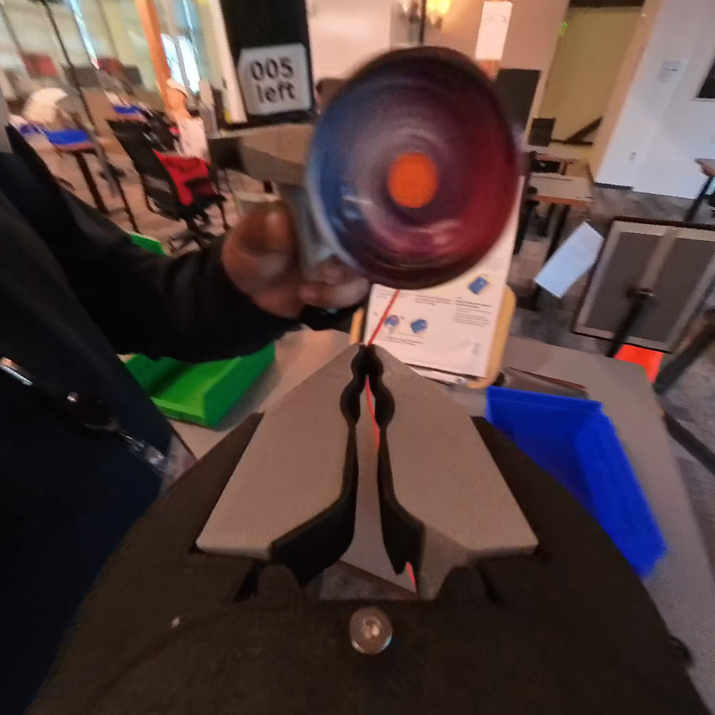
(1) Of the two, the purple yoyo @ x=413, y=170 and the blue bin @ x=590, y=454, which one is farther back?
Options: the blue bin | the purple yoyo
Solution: the blue bin
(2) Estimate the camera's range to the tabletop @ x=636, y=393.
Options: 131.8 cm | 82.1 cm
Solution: 82.1 cm
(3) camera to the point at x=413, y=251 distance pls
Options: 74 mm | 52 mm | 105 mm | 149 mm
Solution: 105 mm
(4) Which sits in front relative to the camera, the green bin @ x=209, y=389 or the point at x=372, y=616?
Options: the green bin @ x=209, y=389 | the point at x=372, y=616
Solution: the point at x=372, y=616
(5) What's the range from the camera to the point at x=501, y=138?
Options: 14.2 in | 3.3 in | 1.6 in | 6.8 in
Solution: 3.3 in
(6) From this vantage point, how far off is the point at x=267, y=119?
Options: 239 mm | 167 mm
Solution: 239 mm
